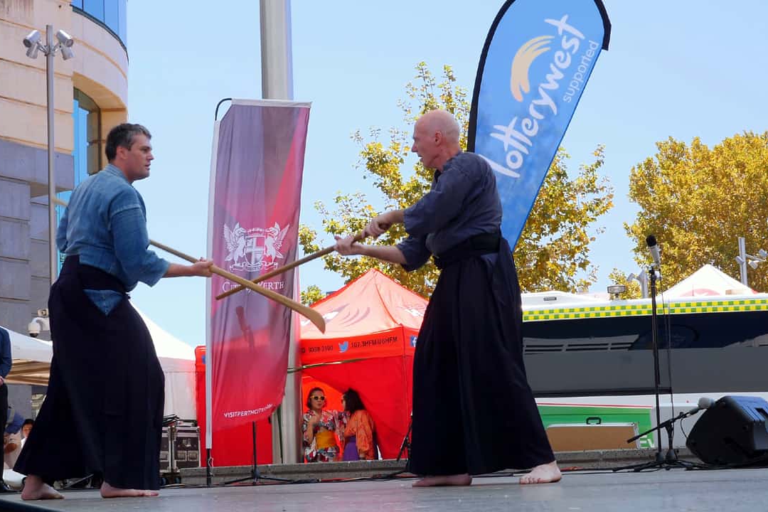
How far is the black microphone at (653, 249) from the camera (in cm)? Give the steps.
Opposite edges: (648, 235), (659, 268)
Actual size across the line of sight ≈ 33.5 cm
Size in the image = sqrt((659 - 648)^2 + (268 - 235)^2) = 35 px
Focal length ≈ 1180 px
Distance = focal length * actual size / size in the image = 1180 * 33.5 / 35 = 1129.4 cm
